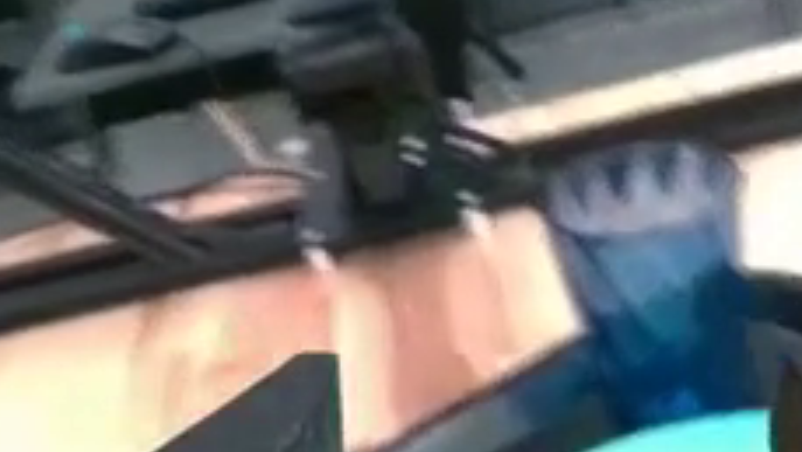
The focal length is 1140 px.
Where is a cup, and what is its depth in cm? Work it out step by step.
Location: (639, 204)
Edges: (574, 298), (739, 266)
Size in pixels = √((739 - 574)² + (298 - 266)²) = 168 px
Real size ≈ 7.2 cm
Depth = focal length · real size / size in pixels = 1140 · 7.2 / 168 = 48.9 cm
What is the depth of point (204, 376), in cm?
66.4
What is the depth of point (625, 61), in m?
3.292
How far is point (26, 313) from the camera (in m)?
0.768
